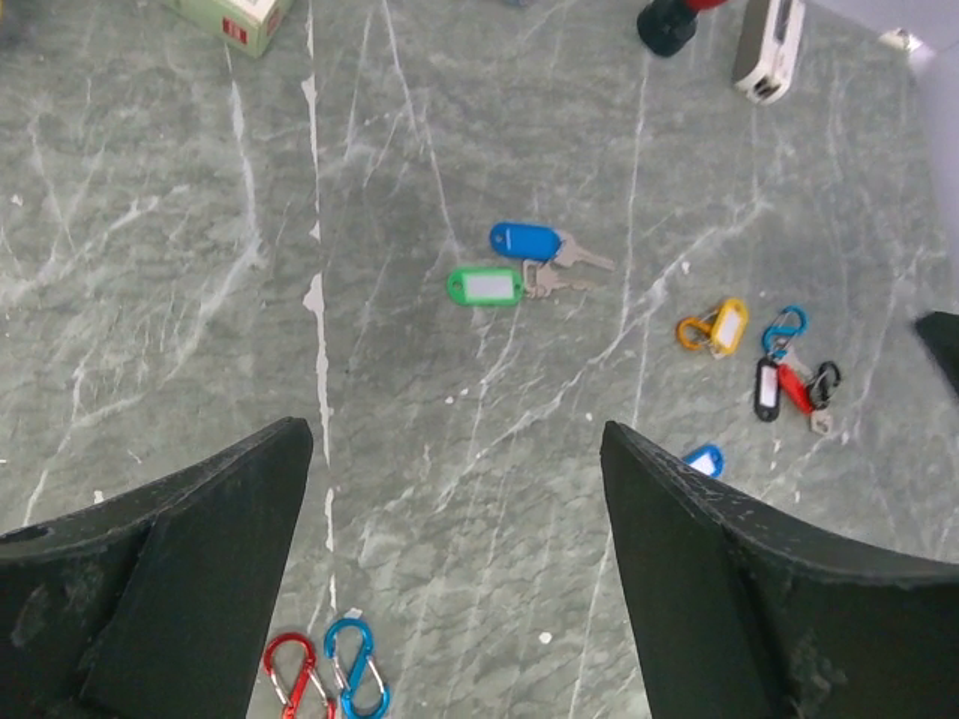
<question>Suppose the image is rotated so its left edge becomes the top edge. Would the blue-tagged key at pixel <517, 240> be below or above the blue carabiner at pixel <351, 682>?</question>
<answer>Below.</answer>
<question>Which sits closer to the frame's left border: the blue carabiner or the blue-tagged key at pixel <517, 240>?</question>
<answer>The blue carabiner.</answer>
<question>Viewed upside down, would the blue carabiner look higher in the photo than the blue-tagged key at pixel <517, 240>?</question>
<answer>Yes.</answer>
